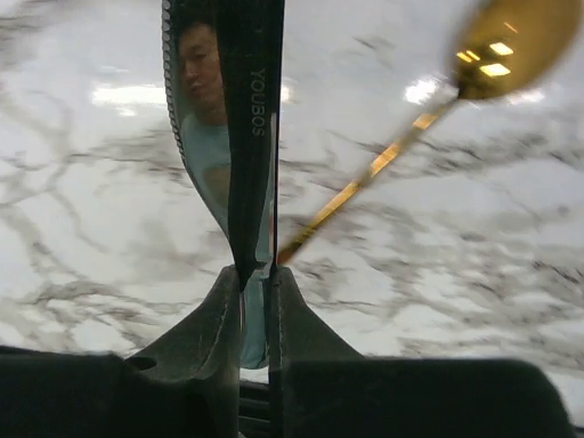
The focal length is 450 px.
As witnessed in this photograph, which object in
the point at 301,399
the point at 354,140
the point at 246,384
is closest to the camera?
the point at 301,399

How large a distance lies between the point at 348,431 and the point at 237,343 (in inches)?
3.57

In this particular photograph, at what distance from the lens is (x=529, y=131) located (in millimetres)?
206

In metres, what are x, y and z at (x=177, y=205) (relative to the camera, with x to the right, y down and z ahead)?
(-0.070, -0.008, 0.270)

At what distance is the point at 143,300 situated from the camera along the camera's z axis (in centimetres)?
32.8

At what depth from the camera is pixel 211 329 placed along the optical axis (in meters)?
0.092

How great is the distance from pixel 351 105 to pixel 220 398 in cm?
16.2

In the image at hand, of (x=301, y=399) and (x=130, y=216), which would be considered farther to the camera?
(x=130, y=216)

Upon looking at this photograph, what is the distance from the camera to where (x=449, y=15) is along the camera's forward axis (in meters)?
0.186

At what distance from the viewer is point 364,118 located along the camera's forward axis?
217mm

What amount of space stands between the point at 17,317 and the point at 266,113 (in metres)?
0.383

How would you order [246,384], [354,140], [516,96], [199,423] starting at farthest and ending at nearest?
[246,384] → [354,140] → [516,96] → [199,423]

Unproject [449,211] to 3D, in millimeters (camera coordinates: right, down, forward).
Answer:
(83, -4, 237)

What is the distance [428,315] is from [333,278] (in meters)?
0.063

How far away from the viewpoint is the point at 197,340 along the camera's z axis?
0.085 m

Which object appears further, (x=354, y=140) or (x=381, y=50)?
(x=354, y=140)

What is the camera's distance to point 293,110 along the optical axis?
0.222 m

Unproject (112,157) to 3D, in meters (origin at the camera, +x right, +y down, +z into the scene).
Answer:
(-0.106, -0.036, 0.260)

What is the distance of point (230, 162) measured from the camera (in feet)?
0.317

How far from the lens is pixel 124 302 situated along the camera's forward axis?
1.096 feet

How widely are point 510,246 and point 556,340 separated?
78mm

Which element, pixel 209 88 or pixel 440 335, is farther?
pixel 440 335
